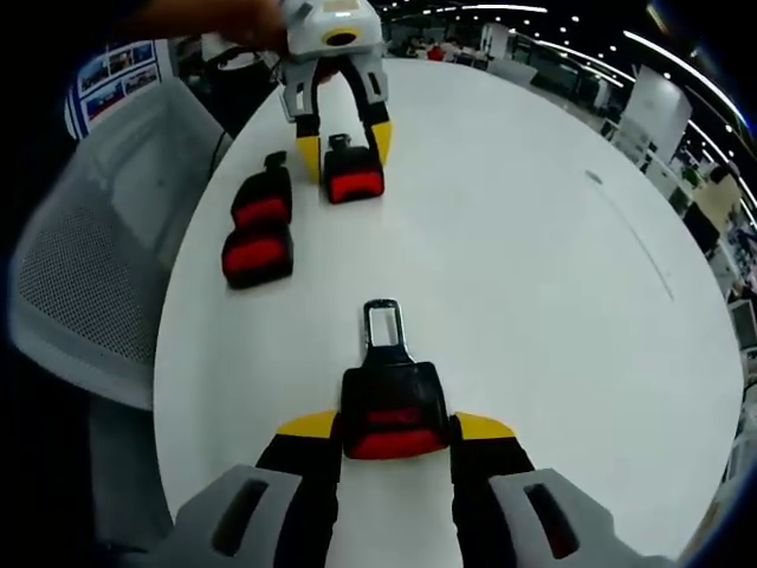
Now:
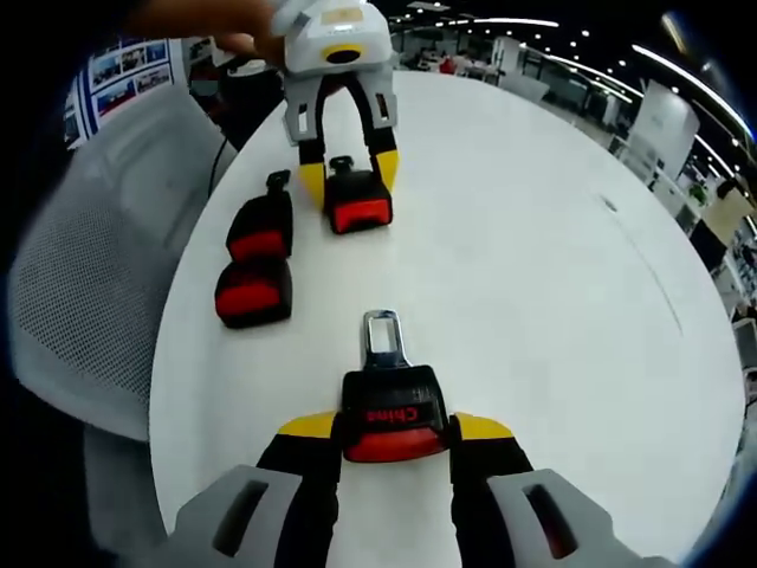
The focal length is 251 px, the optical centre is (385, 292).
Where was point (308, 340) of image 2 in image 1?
[309, 293]
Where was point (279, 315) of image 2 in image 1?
[283, 272]
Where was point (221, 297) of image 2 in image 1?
[229, 255]
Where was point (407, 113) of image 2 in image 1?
[396, 97]
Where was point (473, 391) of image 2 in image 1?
[466, 335]
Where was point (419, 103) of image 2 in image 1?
[409, 88]
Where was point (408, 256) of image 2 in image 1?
[400, 219]
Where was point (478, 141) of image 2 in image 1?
[466, 121]
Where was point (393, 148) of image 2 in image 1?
[386, 120]
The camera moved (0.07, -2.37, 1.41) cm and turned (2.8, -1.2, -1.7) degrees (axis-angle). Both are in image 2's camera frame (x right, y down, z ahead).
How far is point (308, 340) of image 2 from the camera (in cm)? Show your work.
Same point in image 1: (309, 293)
Lens distortion: small
Corrected for the turn = (309, 293) rotated by (-2.8, 1.2, 1.7) degrees = (314, 303)
Disparity in y = 303 - 340 = -37 px
Pixels from centre = 303 - 292 = 11 px
Depth = (focal length * move down - pixels from centre * move ahead) / disparity = (251 * (-2.37) - 11 * 1.41) / (-37) = (-594.87 - 15.51) / (-37) = -610.38 / (-37) = 16.5 cm
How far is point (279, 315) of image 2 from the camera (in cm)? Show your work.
Same point in image 1: (283, 272)
Lens distortion: too large to triangulate
Depth ≈ 15.6 cm
